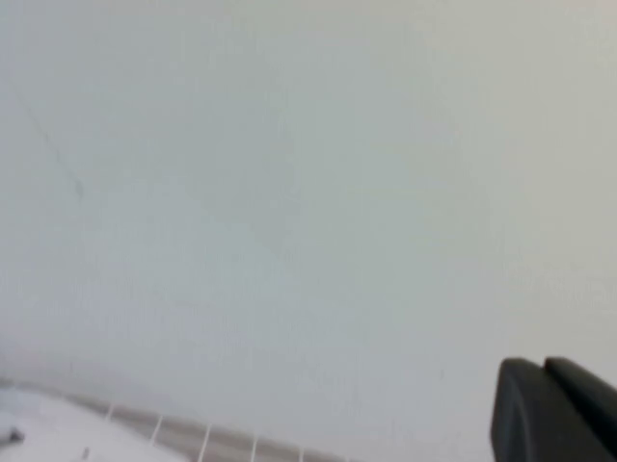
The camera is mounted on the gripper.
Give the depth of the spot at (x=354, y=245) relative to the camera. Approximately 563 millimetres.
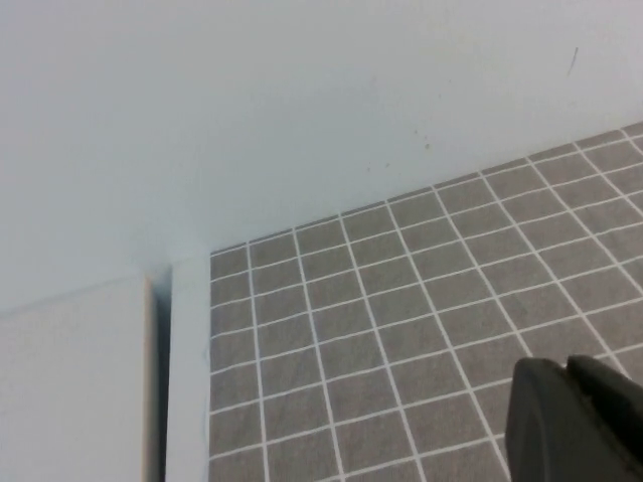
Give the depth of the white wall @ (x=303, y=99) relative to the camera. Approximately 539 millimetres.
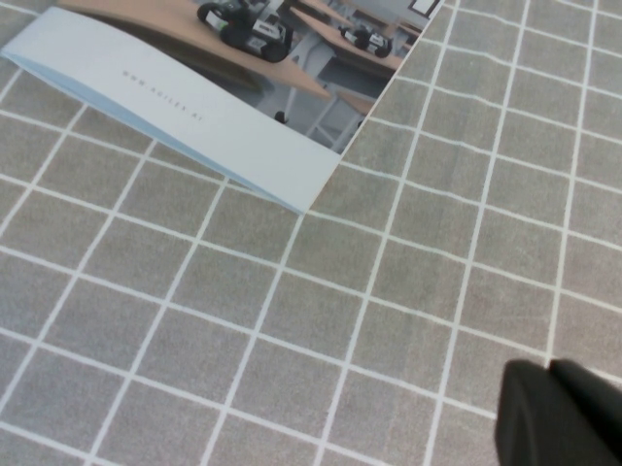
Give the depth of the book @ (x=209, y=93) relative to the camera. Approximately 357 millimetres.
